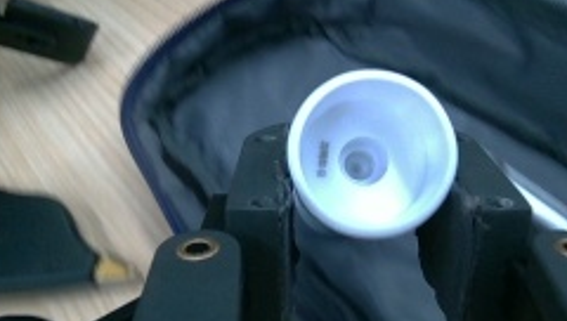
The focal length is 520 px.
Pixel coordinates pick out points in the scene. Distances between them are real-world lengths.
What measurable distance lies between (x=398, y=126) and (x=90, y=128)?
0.568 feet

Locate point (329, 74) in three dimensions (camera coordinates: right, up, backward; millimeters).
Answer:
(19, 36, -210)

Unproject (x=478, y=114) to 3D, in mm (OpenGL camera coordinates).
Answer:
(71, 17, -184)

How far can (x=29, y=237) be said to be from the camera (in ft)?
0.590

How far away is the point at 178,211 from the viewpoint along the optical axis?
0.487 feet

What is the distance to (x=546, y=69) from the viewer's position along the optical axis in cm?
16.2

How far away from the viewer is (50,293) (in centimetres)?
18.0

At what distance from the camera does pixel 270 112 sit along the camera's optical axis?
0.197 metres

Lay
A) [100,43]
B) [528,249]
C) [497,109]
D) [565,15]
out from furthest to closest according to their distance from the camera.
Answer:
[100,43] > [497,109] > [565,15] > [528,249]

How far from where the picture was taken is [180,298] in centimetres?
6.2

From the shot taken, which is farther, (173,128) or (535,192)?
(173,128)

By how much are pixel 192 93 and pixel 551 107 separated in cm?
12.8

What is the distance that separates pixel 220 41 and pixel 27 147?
0.098 meters

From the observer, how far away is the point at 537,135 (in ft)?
0.555

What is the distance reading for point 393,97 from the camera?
8.8cm

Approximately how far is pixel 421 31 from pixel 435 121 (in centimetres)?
12.7

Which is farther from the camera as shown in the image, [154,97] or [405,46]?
[405,46]

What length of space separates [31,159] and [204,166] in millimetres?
93

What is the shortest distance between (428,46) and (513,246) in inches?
5.52

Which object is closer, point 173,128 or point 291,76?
point 173,128

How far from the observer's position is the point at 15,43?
0.764 feet

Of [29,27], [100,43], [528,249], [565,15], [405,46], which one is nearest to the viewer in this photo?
[528,249]

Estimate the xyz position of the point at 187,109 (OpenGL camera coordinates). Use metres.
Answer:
(-0.035, 0.019, -0.193)
